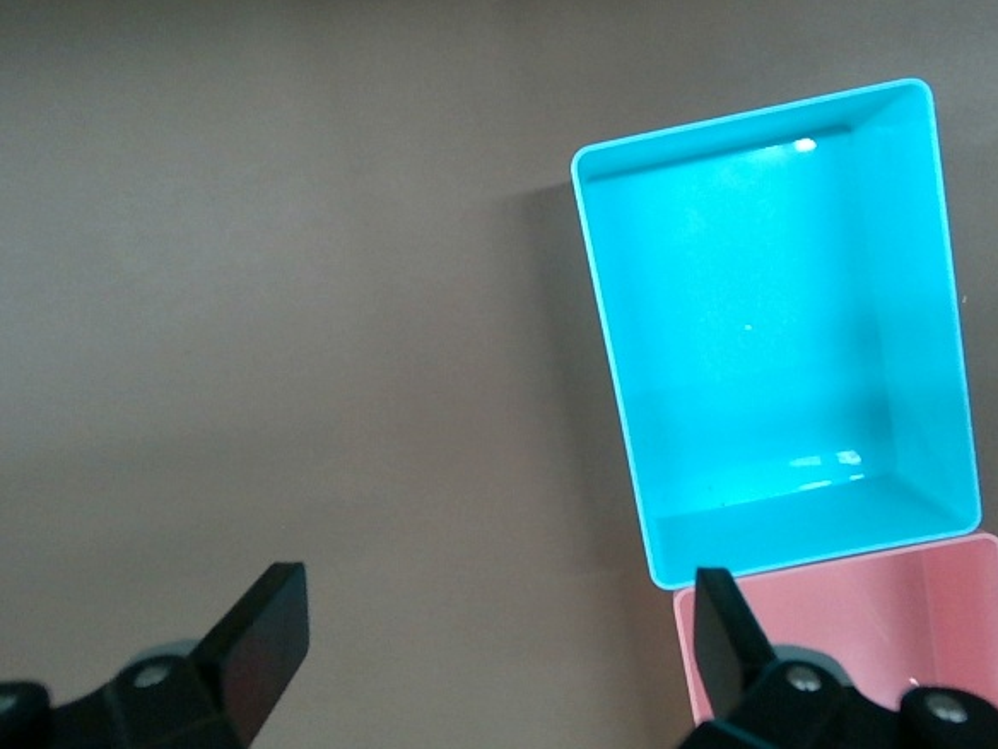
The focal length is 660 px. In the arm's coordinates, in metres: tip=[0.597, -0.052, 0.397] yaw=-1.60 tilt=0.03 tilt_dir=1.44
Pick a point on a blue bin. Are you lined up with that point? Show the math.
Blue bin: pixel (769, 245)
Where the gripper would land: (549, 360)
Offset right in the image ≈ 0.180 m
Offset up in the image ≈ 0.093 m
Image right, in the arm's axes = (cos(yaw), sin(yaw)) = (cos(-1.60), sin(-1.60)) = (-0.029, -1.000)
Image up, in the arm's axes = (-sin(yaw), cos(yaw)) = (1.000, -0.029)
Move = offset right × image right + offset up × image up = 0.180 × (-0.029, -1.000) + 0.093 × (1.000, -0.029) = (0.088, -0.183) m
Goal = tip + move = (0.597, -0.052) + (0.088, -0.183) = (0.685, -0.235) m
Length of the move = √(0.088² + (-0.183)²) = 0.203 m
Lined up (within 0.02 m)? 0.203 ≥ 0.02, so no
